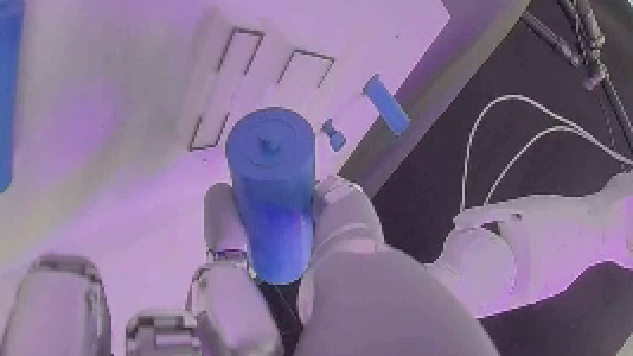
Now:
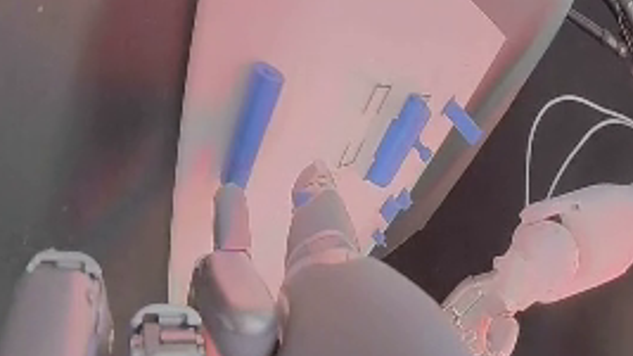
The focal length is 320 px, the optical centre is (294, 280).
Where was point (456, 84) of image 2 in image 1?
[384, 62]
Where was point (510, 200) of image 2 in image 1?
[443, 203]
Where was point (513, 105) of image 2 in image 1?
[454, 102]
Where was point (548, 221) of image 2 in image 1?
[485, 230]
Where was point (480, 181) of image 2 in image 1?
[413, 178]
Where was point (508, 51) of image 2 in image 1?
[452, 39]
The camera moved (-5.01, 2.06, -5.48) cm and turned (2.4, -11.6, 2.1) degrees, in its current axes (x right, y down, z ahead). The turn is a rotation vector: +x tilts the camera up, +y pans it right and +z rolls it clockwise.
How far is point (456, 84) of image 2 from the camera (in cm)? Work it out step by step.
In image 1: (384, 62)
Lens distortion: too large to triangulate
Depth by eye ≈ 28.3 cm
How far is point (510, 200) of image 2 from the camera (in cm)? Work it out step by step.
In image 1: (443, 203)
Lens distortion: too large to triangulate
Depth by eye ≈ 68.9 cm
